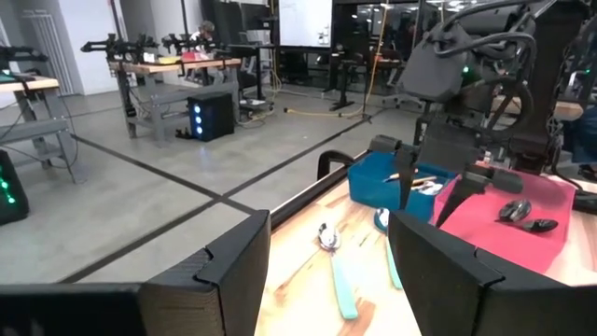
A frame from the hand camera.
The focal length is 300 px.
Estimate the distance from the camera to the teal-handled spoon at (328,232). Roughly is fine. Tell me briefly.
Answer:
Approximately 513 millimetres.
